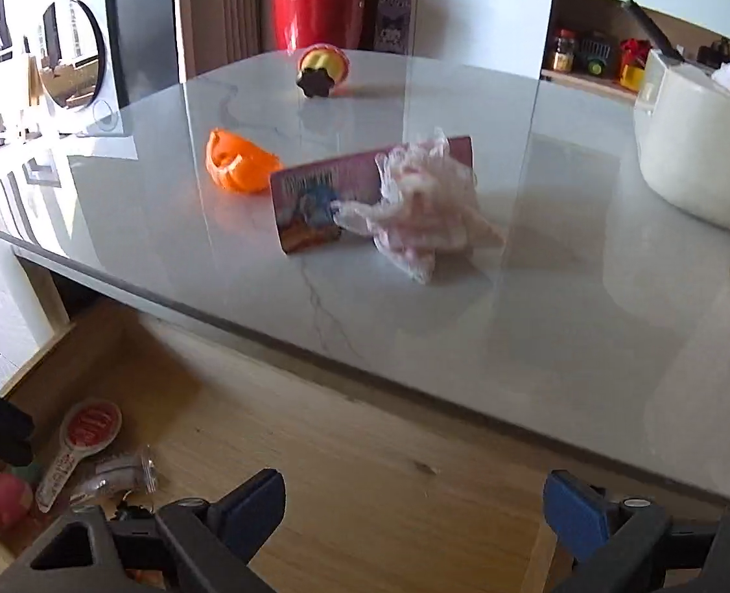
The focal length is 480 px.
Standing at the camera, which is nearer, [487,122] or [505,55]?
[487,122]

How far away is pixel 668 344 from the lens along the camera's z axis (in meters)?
0.202

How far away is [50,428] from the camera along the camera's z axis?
1.121 ft

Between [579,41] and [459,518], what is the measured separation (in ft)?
5.225

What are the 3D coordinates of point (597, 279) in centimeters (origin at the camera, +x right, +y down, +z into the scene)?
(12.4, -1.2, 24.0)

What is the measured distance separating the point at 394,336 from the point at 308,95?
1.185 ft

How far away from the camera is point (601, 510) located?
0.085 m

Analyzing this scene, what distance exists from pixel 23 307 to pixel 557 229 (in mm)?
448

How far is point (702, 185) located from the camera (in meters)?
0.284

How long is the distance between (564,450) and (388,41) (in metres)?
1.816

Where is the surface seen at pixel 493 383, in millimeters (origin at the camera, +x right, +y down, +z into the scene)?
(51, 34, 185)

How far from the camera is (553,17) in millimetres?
1292

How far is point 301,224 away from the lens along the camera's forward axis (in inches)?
9.78

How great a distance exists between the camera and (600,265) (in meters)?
0.251

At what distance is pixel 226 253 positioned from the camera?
256 millimetres

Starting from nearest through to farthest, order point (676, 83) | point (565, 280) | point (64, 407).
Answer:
point (565, 280) → point (676, 83) → point (64, 407)

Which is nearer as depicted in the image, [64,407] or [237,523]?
[237,523]
